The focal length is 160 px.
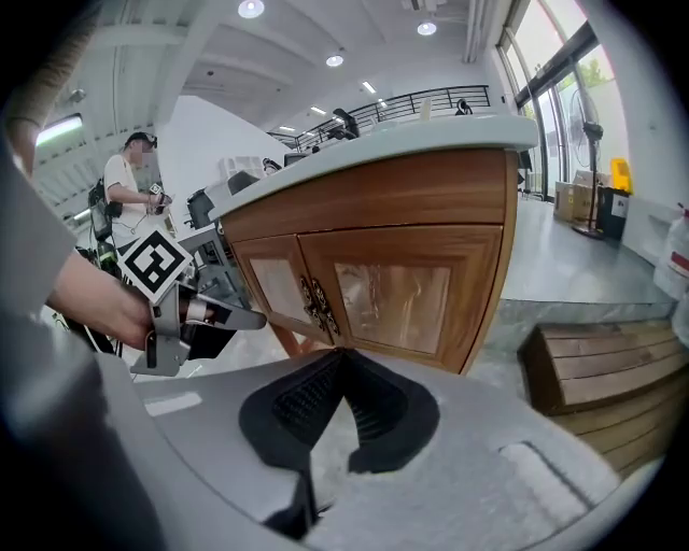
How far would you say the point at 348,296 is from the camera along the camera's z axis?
27.6cm

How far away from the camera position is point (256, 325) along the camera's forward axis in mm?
201

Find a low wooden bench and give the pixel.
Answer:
[604,361]

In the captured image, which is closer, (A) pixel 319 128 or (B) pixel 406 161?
(B) pixel 406 161

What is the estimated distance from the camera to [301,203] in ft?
0.715

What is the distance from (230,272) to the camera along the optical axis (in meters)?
1.122

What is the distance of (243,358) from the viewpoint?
84.9 cm

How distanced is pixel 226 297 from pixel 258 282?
3.460 ft

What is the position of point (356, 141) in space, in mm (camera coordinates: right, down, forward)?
(12, -126, 133)

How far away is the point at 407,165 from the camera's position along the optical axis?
0.137 m

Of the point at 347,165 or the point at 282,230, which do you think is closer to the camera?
the point at 347,165

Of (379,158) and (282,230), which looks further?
(282,230)

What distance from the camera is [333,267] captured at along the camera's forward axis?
25.7cm

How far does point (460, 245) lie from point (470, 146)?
9.9 cm

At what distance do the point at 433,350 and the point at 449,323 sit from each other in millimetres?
74

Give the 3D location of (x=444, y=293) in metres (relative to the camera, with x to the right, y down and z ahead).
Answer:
(0.131, 0.029, 0.193)

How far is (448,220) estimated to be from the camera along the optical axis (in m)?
0.147

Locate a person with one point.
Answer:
[129, 182]

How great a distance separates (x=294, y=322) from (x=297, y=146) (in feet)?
24.385
